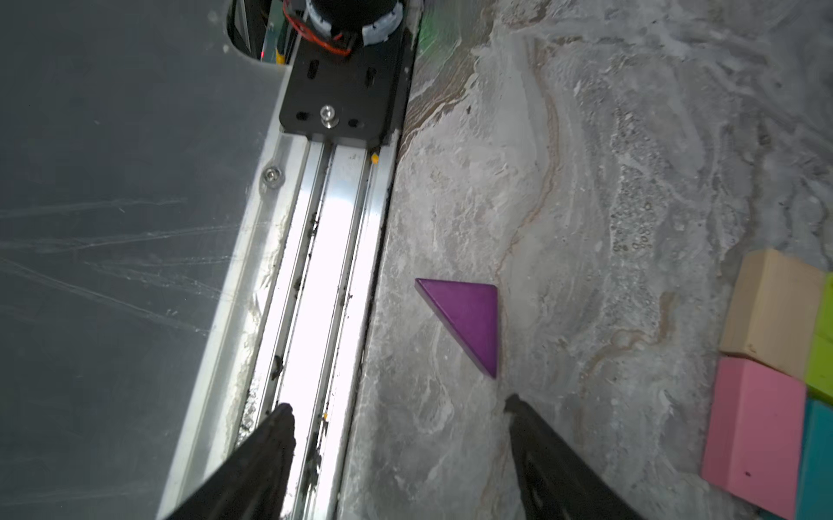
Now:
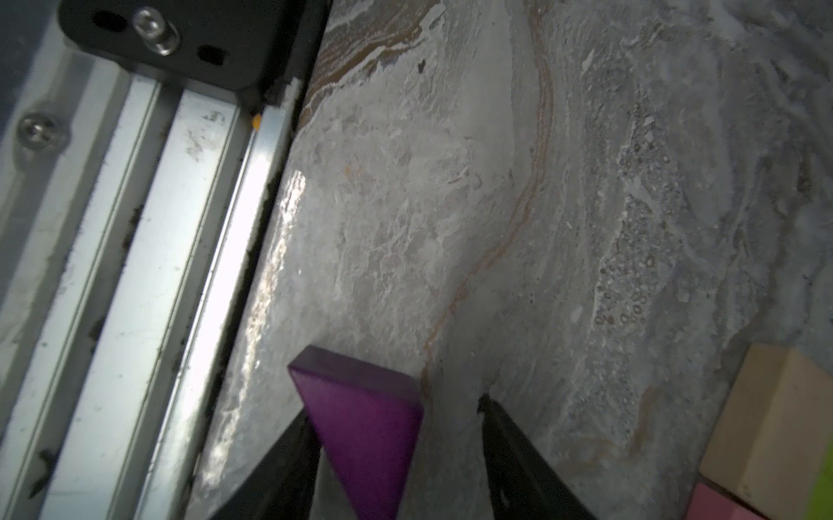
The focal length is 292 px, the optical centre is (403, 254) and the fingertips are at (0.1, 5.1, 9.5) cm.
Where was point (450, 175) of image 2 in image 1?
[496, 169]
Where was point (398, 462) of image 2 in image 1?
[490, 318]
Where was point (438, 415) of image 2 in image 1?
[511, 318]
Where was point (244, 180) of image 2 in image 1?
[371, 191]
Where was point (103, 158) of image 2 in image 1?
[300, 186]
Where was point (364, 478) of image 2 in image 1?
[471, 327]
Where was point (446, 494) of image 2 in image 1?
[524, 370]
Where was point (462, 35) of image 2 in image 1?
[491, 88]
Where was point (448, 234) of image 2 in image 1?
[500, 205]
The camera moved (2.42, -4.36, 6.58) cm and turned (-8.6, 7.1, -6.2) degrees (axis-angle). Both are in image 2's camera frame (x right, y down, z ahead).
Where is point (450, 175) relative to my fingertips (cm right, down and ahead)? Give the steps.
In image 1: (496, 169)
Lens distortion: small, but non-square pixels can throw off triangulation
Depth by eye ≈ 11.9 cm
Right of the camera ≈ 1.9 cm
Down from the camera ≈ -3.0 cm
Offset = (right, down, depth) − fingertips = (1.9, -3.0, 11.9) − (0.1, 5.1, 9.5) = (1.8, -8.1, 2.4) cm
Would the fingertips close on that exact spot? no
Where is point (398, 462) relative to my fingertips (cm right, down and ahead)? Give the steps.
In image 1: (490, 318)
Lens distortion: small
With the camera's turn undone = (490, 318) rotated by (8.6, -7.1, 6.2) degrees = (446, 279)
Parallax in y = 279 − 462 = -183 px
Pixels from centre = 279 − 254 = 25 px
Depth = (focal length × move down − pixels from centre × move ahead) ÷ parallax = (292 × (-4.36) − 25 × 6.58) ÷ (-183) = (-1273.12 − 164.5) ÷ (-183) = -1437.62 ÷ (-183) = 7.9 cm
Right of the camera ≈ -0.1 cm
Down from the camera ≈ 5.3 cm
Offset = (right, down, depth) − fingertips = (-0.1, 5.3, 7.9) − (0.1, 5.1, 9.5) = (-0.2, 0.2, -1.6) cm
Would the fingertips close on that exact spot? yes
